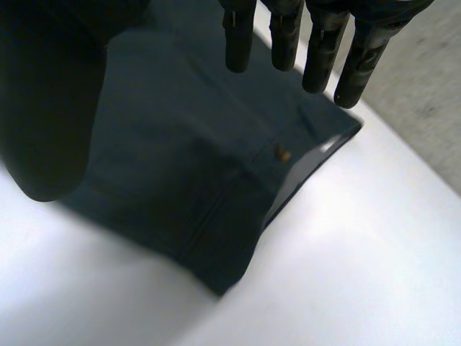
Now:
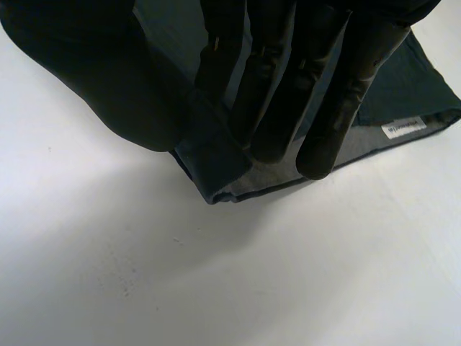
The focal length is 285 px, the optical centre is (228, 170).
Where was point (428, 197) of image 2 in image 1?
[326, 299]
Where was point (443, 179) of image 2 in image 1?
[342, 270]
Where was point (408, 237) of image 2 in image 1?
out of view
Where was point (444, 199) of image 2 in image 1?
[345, 297]
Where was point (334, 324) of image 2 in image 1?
out of view
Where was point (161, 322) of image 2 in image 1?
out of view
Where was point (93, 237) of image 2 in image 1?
out of view
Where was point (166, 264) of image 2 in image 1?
out of view
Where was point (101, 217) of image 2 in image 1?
out of view
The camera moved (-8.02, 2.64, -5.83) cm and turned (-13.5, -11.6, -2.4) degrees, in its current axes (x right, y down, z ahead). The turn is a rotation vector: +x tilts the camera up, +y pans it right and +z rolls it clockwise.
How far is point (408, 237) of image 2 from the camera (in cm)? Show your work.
Match in image 1: out of view, so can't triangulate
Estimated depth ≈ 25.0 cm
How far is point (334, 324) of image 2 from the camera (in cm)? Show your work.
Match in image 1: out of view, so can't triangulate
Estimated depth ≈ 20.2 cm
